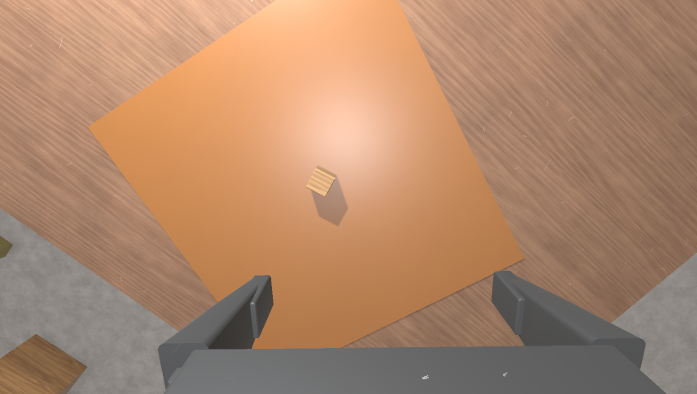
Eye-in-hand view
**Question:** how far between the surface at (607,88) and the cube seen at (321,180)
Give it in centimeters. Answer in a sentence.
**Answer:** The Euclidean distance from the surface at (607,88) to the cube seen at (321,180) measures 34.6 cm.

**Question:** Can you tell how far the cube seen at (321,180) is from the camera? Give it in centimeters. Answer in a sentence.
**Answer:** The distance from the camera to the cube seen at (321,180) comes out to 37.9 cm.

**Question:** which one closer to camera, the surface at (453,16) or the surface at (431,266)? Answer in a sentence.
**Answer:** Checking the surface at (453,16) against the surface at (431,266), the one with less depth is the surface at (453,16).

